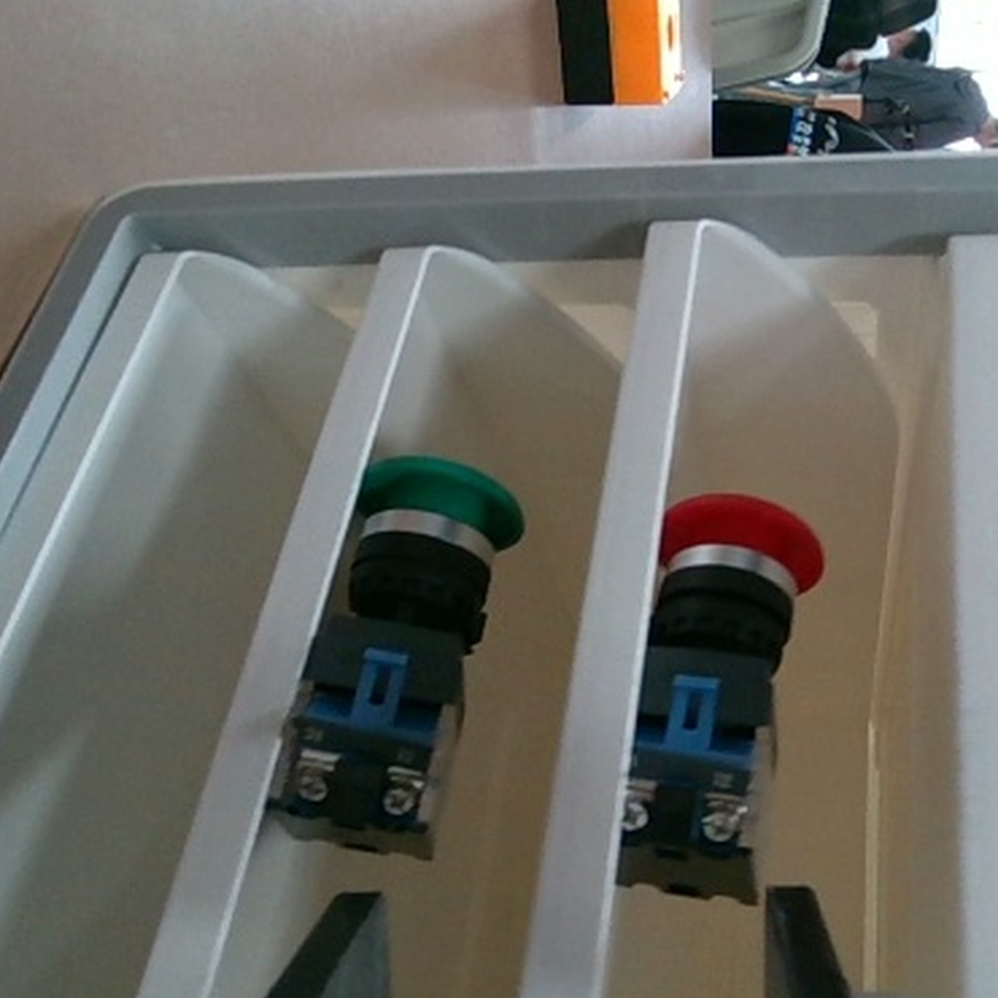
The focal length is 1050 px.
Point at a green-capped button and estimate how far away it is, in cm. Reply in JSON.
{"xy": [416, 481], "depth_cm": 21.8}
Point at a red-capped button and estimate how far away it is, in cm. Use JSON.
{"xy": [710, 519], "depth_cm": 22.2}
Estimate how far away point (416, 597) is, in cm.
21.2
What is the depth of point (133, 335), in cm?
25.2
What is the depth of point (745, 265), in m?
0.241
